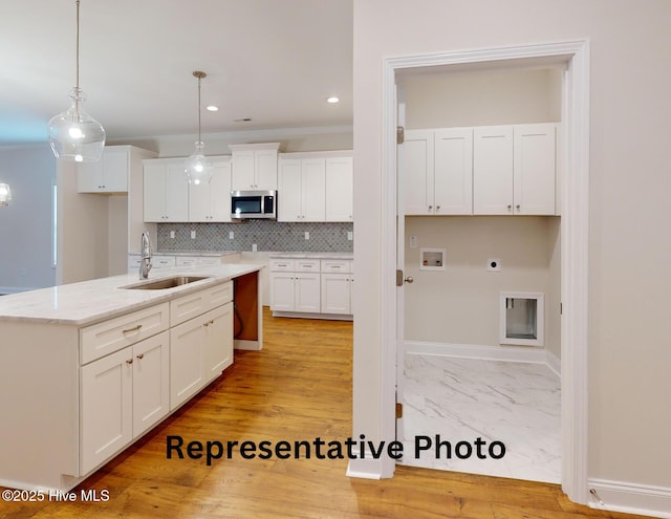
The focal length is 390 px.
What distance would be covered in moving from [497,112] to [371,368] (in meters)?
2.85

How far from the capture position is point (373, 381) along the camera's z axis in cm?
193

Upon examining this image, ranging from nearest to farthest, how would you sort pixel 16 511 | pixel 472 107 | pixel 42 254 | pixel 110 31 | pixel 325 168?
pixel 16 511 → pixel 110 31 → pixel 472 107 → pixel 325 168 → pixel 42 254

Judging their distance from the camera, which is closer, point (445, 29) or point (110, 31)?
point (445, 29)

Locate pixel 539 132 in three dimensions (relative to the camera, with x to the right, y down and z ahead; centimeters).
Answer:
(172, -107, 328)

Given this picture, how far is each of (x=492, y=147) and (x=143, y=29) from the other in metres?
2.99

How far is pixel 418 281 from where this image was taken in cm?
377

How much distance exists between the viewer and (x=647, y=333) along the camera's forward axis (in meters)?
1.72

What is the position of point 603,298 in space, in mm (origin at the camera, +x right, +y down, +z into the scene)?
(1204, 174, 1749)

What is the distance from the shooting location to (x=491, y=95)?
142 inches

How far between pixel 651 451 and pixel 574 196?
1.18 metres

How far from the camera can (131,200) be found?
6.00 meters

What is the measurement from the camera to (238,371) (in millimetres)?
3441

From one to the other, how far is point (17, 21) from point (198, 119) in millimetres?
2475

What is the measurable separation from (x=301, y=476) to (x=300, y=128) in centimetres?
510

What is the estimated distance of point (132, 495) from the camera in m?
1.81

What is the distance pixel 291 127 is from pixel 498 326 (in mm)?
4132

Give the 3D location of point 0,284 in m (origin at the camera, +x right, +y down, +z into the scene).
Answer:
(-6.36, 0.48, 7.39)

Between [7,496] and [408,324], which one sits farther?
[408,324]

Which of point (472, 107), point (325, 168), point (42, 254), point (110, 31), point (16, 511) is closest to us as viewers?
point (16, 511)

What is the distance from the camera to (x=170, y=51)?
3.40 m

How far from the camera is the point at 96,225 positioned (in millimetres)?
6578

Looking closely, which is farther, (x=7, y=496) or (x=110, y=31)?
(x=110, y=31)
